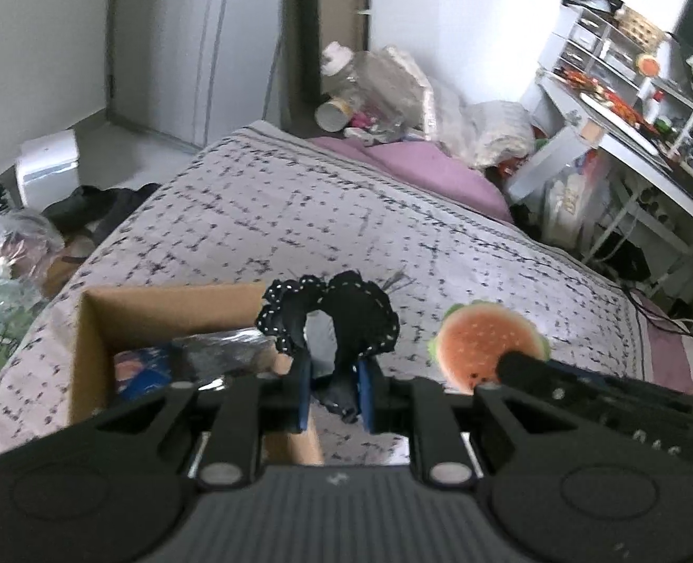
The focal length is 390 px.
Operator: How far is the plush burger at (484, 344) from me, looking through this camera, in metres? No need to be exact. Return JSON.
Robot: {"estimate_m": 0.19}
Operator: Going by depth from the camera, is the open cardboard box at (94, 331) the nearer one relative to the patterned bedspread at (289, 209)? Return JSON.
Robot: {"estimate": true}
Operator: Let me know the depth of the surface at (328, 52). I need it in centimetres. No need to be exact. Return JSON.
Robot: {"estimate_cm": 64}
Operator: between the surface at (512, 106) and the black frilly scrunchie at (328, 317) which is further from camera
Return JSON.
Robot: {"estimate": "surface at (512, 106)"}
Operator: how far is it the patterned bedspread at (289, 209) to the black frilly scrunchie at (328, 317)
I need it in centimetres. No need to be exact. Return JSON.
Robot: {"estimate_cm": 37}
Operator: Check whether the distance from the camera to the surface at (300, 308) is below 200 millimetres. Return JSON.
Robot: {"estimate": true}
